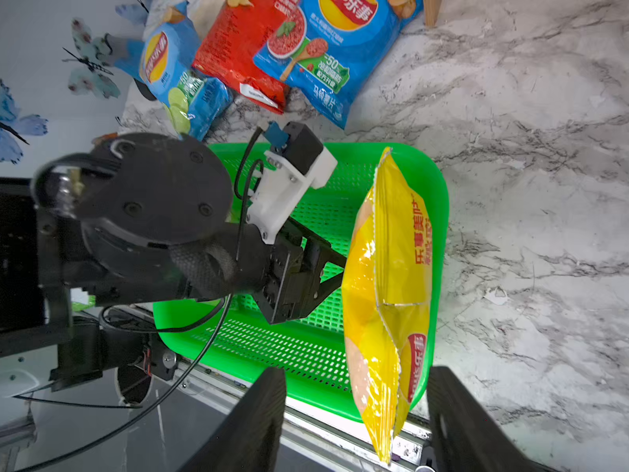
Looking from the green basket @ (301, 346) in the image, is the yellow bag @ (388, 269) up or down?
Up

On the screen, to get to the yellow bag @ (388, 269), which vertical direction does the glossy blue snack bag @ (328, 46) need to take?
Down

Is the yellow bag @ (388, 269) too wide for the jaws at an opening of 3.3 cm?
Yes

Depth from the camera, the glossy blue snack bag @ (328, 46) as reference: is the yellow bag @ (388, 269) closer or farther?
Closer

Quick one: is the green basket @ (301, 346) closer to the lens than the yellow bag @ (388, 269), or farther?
Farther

